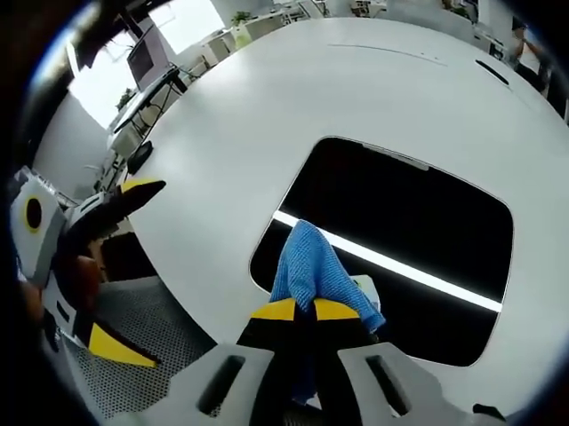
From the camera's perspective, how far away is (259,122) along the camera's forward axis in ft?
0.77

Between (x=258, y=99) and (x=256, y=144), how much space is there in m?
0.11

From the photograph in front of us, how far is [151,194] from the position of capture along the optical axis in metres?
0.15

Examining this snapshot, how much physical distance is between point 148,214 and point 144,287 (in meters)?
0.13

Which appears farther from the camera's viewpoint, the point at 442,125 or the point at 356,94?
the point at 356,94

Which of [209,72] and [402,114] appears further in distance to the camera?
[209,72]

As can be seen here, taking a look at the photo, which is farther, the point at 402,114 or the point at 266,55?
the point at 266,55

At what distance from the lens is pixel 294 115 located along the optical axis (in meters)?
0.22

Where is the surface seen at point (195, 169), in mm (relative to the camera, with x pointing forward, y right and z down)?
(240, -144, -67)

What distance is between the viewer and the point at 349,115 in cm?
19.3

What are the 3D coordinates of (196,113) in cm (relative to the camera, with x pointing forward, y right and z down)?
(33.8, -22.4, -23.3)

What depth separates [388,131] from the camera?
0.556 ft

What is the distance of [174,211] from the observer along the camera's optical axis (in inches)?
8.66

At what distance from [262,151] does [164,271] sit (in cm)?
19.5

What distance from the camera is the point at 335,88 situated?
223 millimetres

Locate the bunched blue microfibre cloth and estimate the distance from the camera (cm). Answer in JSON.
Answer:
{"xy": [313, 269], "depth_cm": 10.5}

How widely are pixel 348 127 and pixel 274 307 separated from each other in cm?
19.0

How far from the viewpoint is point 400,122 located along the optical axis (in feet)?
0.56

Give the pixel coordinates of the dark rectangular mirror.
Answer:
(418, 226)
